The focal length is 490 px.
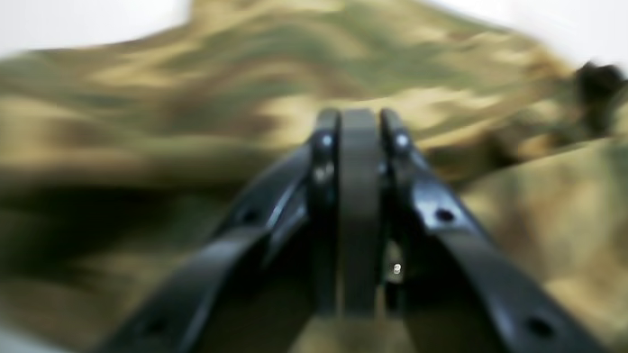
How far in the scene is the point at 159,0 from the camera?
0.678ft

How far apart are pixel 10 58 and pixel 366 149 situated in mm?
145

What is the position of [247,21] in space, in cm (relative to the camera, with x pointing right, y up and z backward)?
(-2.9, 6.9, -21.8)

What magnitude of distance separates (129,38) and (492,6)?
205mm

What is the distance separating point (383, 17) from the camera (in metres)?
0.249

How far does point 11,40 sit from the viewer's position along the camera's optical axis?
0.181 metres

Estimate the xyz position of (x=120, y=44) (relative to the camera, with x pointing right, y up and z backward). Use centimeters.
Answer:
(-7.3, 5.1, -19.3)

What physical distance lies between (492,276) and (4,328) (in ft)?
0.455

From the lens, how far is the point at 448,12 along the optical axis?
10.56 inches

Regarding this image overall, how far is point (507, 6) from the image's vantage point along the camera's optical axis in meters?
0.289

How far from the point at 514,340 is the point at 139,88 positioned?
6.26 inches

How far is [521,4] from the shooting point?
0.964 ft

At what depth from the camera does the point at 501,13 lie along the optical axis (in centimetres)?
28.4

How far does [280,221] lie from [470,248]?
0.108 ft

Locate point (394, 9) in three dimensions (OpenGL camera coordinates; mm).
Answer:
(43, 88, -254)

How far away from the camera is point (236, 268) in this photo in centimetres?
7.5

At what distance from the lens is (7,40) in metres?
0.181
